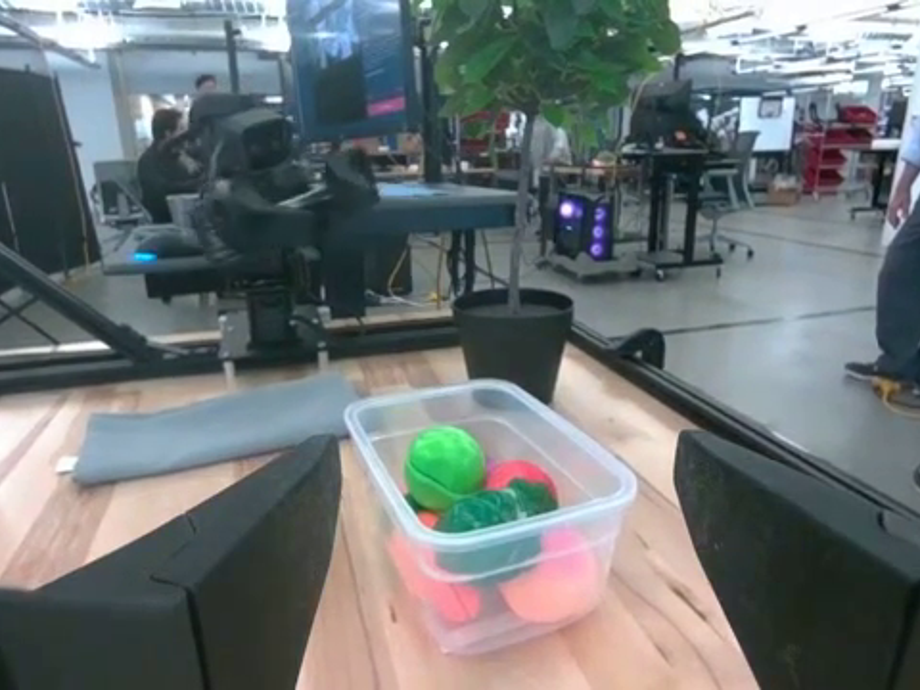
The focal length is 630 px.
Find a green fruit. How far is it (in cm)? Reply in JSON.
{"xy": [445, 462], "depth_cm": 36.4}
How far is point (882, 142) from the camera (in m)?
5.05
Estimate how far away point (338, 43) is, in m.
1.18
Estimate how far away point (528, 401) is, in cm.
42.2
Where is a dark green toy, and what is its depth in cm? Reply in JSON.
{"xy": [510, 505], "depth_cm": 30.8}
